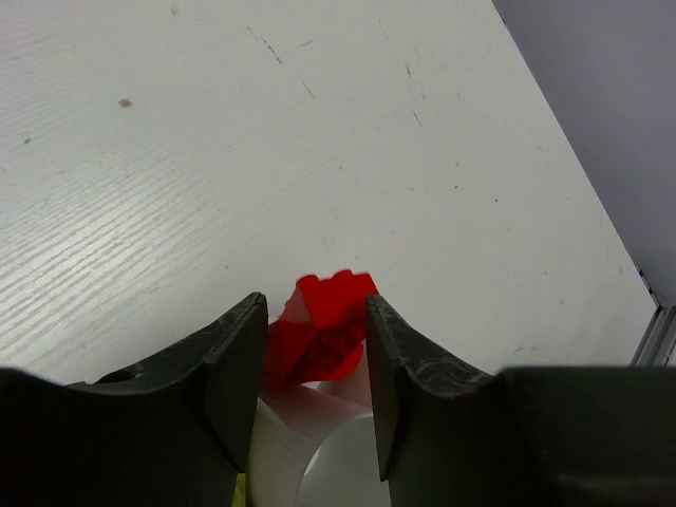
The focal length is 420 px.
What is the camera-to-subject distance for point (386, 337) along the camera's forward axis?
3.96 inches

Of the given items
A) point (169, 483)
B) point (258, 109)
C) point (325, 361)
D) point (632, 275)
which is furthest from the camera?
point (632, 275)

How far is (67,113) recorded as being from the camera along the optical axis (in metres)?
0.228

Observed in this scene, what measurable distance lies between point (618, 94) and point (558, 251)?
0.196 meters

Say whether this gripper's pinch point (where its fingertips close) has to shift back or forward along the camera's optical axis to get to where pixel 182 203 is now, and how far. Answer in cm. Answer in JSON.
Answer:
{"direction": "forward", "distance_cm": 10.3}

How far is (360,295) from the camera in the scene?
157 millimetres

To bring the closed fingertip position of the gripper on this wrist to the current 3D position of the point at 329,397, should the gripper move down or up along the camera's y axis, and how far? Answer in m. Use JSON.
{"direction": "down", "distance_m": 0.043}

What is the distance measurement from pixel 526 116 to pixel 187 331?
39.8 cm

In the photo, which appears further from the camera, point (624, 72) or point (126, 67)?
point (624, 72)

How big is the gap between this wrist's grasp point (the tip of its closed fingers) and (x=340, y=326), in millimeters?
13

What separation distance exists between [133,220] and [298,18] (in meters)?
0.197

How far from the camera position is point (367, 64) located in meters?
0.338

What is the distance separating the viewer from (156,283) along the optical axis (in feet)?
0.787

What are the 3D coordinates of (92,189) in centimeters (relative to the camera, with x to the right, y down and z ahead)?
(-13.3, -3.8, 22.9)

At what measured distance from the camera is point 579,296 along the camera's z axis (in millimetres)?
440

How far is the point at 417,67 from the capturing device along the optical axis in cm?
36.6

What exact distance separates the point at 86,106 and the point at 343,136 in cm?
17.1

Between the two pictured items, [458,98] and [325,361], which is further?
[458,98]

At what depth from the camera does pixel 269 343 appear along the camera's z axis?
7.24 inches

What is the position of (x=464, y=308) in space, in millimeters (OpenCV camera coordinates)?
(115, 44, 355)

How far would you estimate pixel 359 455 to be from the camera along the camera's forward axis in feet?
0.527

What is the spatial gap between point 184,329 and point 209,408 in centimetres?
18.0

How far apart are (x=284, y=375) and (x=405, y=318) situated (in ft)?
0.566

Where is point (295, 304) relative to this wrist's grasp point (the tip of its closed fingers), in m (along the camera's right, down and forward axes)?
(-0.008, 0.001, 0.009)

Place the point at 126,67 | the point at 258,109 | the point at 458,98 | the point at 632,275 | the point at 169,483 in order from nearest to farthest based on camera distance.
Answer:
1. the point at 169,483
2. the point at 126,67
3. the point at 258,109
4. the point at 458,98
5. the point at 632,275

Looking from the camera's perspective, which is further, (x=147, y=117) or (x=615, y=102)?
(x=615, y=102)

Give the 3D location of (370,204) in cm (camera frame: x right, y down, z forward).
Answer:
(3.1, -4.1, 32.2)
